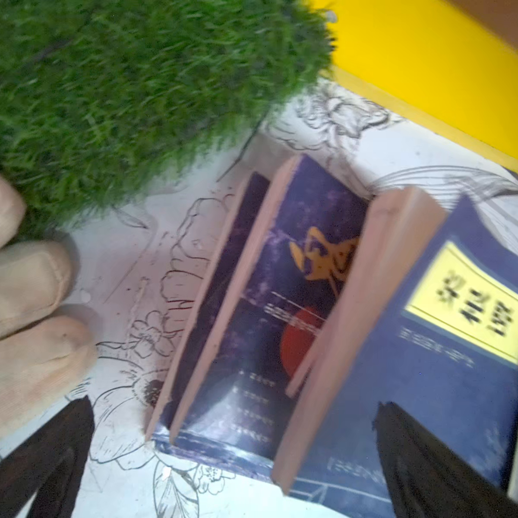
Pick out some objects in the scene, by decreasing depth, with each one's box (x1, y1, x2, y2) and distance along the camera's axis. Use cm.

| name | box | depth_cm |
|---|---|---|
| blue book | [146, 172, 269, 445] | 16.6 |
| blue book | [154, 156, 367, 480] | 14.2 |

